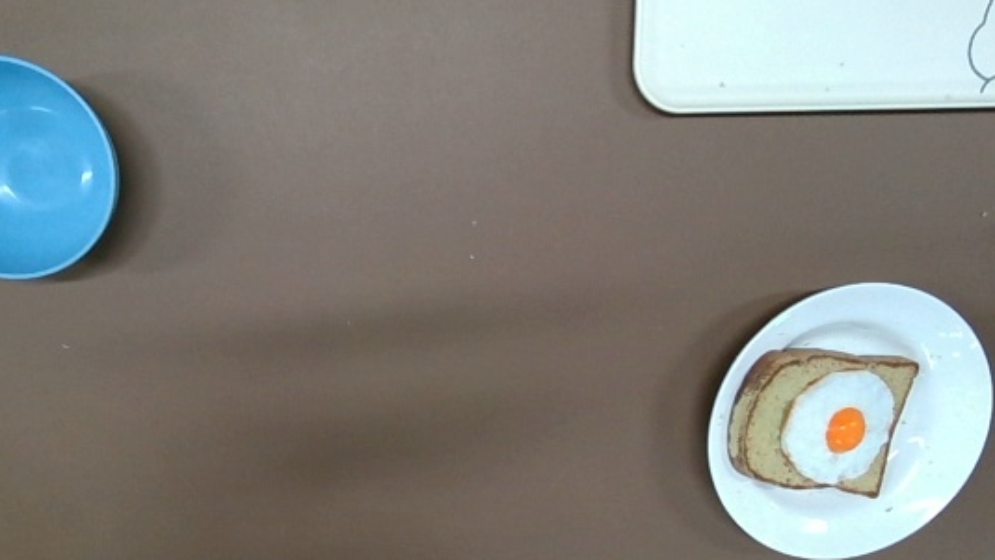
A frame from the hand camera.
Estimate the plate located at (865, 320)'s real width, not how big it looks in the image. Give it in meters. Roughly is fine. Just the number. 0.22
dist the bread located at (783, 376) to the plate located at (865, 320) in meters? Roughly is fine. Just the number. 0.08
